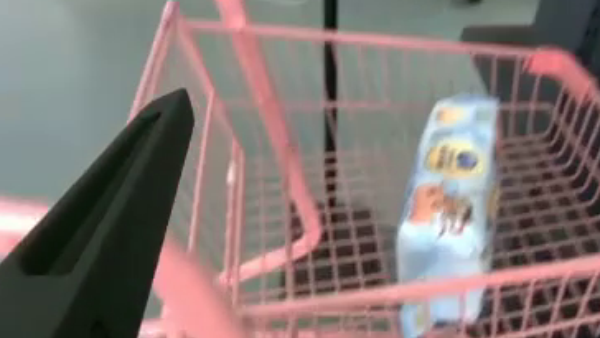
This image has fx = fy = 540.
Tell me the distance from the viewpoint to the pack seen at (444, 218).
1.5 feet
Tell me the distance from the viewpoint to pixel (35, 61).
6.0 feet
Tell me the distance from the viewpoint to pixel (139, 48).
6.2 feet
